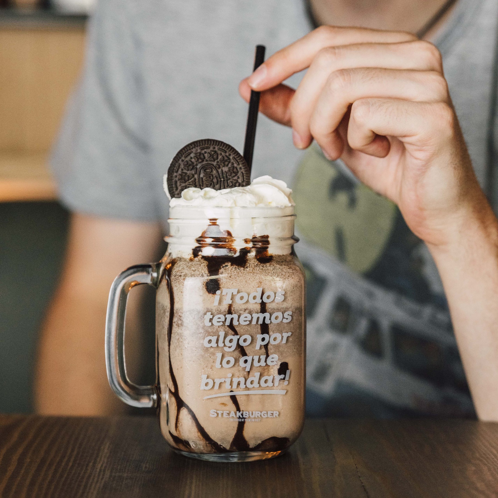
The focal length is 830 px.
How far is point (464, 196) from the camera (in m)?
0.525
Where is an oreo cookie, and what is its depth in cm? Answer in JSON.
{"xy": [206, 167], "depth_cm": 45.1}
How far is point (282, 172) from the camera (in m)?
0.759
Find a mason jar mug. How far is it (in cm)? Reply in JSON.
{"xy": [221, 333], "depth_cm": 41.2}
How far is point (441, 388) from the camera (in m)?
0.723
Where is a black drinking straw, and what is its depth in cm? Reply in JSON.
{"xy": [253, 110], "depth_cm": 51.1}
